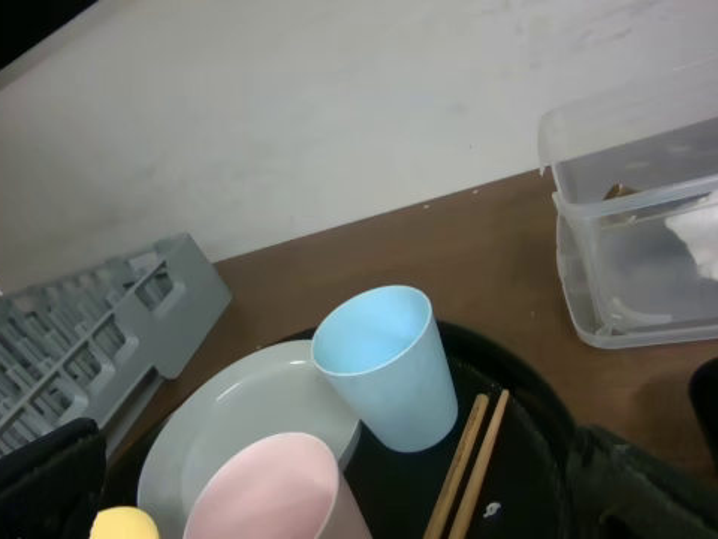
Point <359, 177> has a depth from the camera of 64.0 cm.
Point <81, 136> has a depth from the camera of 69.7 cm.
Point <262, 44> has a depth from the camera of 56.8 cm.
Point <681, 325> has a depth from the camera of 30.5 cm.
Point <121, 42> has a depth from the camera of 60.4 cm.
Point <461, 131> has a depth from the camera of 57.8 cm.
